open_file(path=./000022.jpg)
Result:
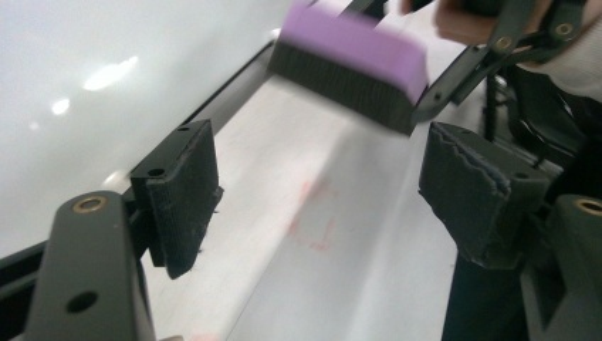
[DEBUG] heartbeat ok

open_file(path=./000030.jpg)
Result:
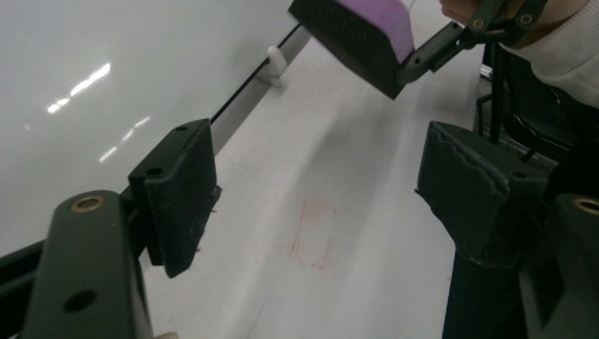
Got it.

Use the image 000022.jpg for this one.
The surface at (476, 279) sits 203 mm from the camera.
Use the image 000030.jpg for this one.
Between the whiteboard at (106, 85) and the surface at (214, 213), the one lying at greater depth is the surface at (214, 213).
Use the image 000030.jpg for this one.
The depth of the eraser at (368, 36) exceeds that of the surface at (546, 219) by 82 mm.
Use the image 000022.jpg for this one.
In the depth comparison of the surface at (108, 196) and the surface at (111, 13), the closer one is the surface at (108, 196).
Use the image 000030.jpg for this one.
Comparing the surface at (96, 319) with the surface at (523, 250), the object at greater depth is the surface at (523, 250).
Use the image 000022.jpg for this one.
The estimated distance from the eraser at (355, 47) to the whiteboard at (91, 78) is 128 mm.
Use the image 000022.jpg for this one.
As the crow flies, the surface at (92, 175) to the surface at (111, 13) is 82 mm.
